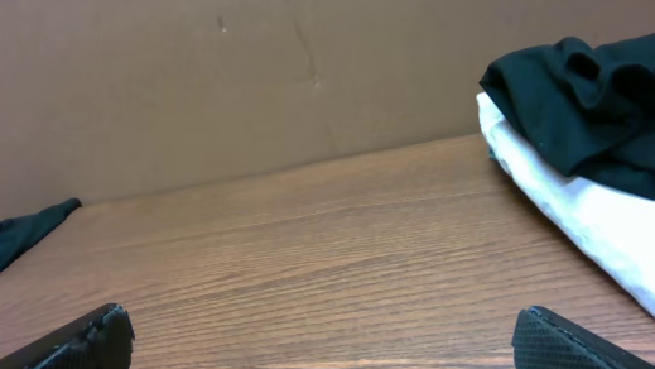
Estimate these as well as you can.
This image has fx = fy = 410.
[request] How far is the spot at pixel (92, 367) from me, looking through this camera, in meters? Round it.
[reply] About 0.08 m
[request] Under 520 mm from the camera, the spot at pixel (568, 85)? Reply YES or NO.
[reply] YES
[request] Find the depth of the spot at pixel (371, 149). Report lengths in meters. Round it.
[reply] About 0.64 m
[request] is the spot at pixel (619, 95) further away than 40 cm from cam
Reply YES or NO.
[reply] NO
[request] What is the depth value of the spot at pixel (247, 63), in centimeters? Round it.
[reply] About 58 cm
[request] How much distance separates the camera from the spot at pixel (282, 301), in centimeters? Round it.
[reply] About 39 cm
